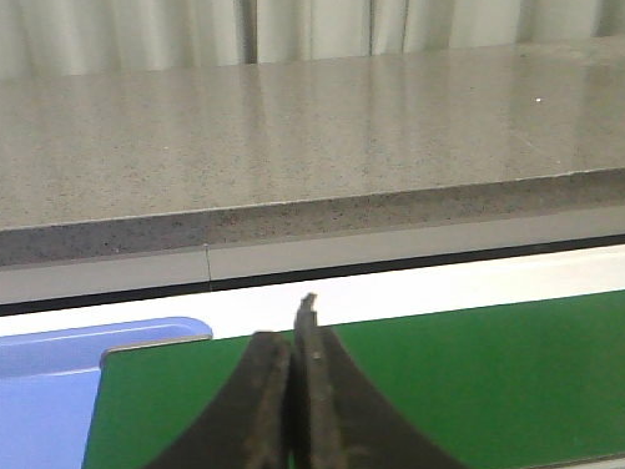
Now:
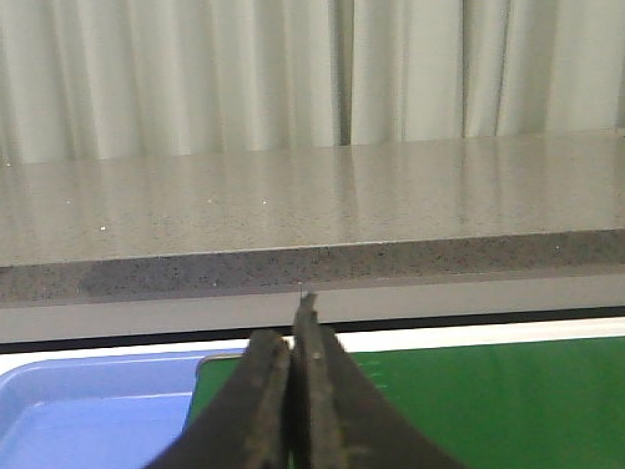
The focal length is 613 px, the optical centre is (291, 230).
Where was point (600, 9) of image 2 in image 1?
out of view
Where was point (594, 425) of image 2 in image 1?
[468, 409]
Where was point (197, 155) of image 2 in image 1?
[93, 77]
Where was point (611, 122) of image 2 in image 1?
[511, 37]
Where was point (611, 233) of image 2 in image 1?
[500, 186]
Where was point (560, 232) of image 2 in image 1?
[454, 187]
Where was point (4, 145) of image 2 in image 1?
out of view
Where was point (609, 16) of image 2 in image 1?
out of view
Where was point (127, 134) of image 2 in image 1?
[11, 53]
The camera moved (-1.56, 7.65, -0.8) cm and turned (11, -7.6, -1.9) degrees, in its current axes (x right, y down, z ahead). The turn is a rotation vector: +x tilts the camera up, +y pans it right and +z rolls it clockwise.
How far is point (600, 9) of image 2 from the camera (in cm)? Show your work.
In image 1: out of view, so can't triangulate
Estimated depth ≈ 104.3 cm
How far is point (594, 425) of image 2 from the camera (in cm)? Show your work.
In image 1: (468, 409)
Lens distortion: small
Corrected for the turn = (468, 409) rotated by (-11, 7.6, 1.9) degrees = (571, 568)
Parallax in y = 568 - 425 = 143 px
Pixels from centre = 568 - 230 = 338 px
Depth = (focal length · move down - pixels from centre · move ahead) / parallax = (613 · 7.65 - 338 · (-0.8)) / 143 = (4689.45 - (-270.4)) / 143 = 4959.85 / 143 = 34.7 cm
